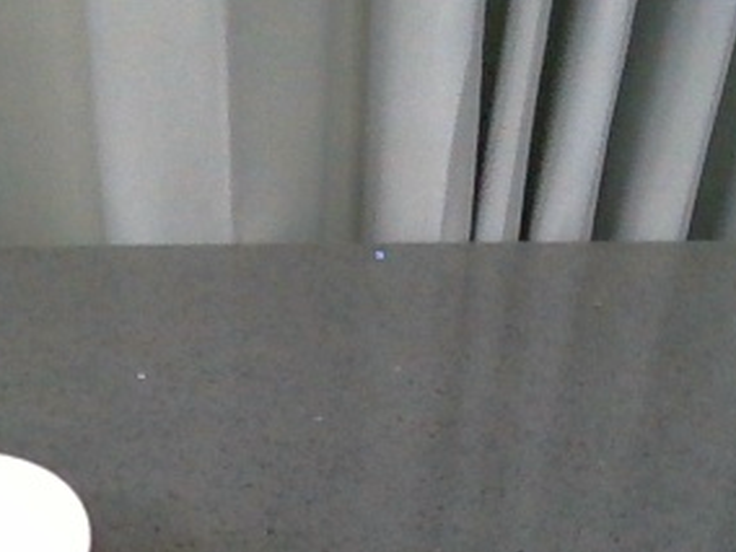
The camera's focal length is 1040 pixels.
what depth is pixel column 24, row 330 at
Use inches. Maybe 23.4 inches.
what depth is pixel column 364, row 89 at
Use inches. Maybe 27.2 inches.
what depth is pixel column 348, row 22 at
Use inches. Maybe 26.3 inches.
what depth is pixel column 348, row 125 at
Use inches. Maybe 27.7 inches.
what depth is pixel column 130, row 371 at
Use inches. Maybe 22.1 inches.
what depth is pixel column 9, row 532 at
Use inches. Maybe 16.2 inches.
